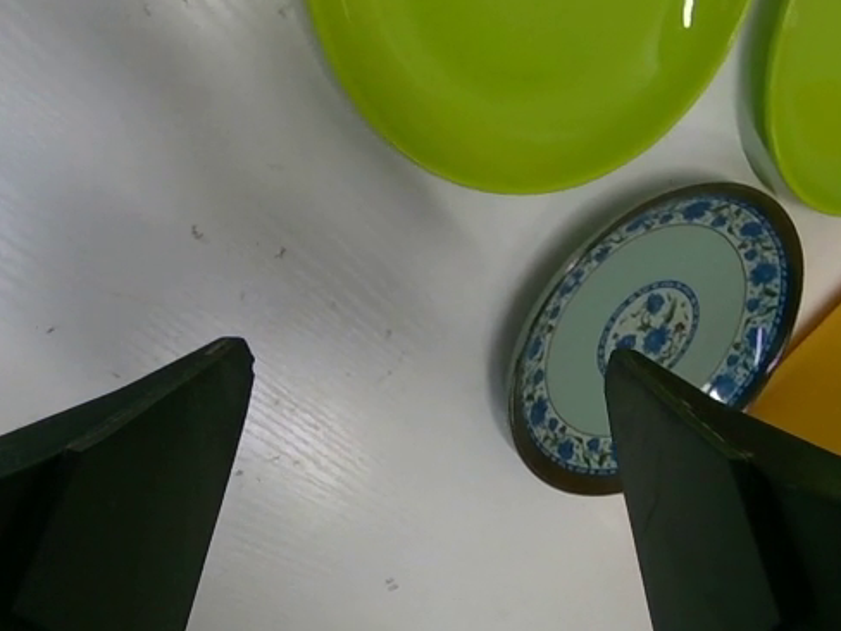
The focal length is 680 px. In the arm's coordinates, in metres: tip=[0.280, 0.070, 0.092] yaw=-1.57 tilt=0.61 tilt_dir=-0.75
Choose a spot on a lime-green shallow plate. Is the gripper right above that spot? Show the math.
Lime-green shallow plate: at (523, 18)
Where the gripper would land: (325, 234)
Offset right in the picture: about 0.065 m
Offset up in the picture: about 0.063 m
Picture right, in the arm's axes = (cos(yaw), sin(yaw)) = (cos(-1.57), sin(-1.57)) = (0.001, -1.000)
Picture up, in the arm's axes = (-sin(yaw), cos(yaw)) = (1.000, 0.001)
Move = offset right * picture right + offset up * picture up = 0.065 * (0.001, -1.000) + 0.063 * (1.000, 0.001) = (0.063, -0.065) m
Target = tip + move = (0.280, 0.070) + (0.063, -0.065) = (0.343, 0.005) m
Length of the move = sqrt(0.063^2 + (-0.065)^2) = 0.091 m
Lined up (within 0.02 m)? 0.091 >= 0.02, so no
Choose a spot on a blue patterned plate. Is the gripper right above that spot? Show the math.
Blue patterned plate: at (690, 283)
Where the gripper would land: (325, 234)
Offset right in the picture: about 0.155 m
Offset up in the picture: about -0.046 m
Picture right, in the arm's axes = (cos(yaw), sin(yaw)) = (cos(-1.57), sin(-1.57)) = (0.001, -1.000)
Picture up, in the arm's axes = (-sin(yaw), cos(yaw)) = (1.000, 0.001)
Move = offset right * picture right + offset up * picture up = 0.155 * (0.001, -1.000) + (-0.046) * (1.000, 0.001) = (-0.046, -0.155) m
Target = tip + move = (0.280, 0.070) + (-0.046, -0.155) = (0.234, -0.085) m
Length of the move = sqrt((-0.046)^2 + (-0.155)^2) = 0.162 m
Lined up (within 0.02 m)? 0.162 >= 0.02, so no
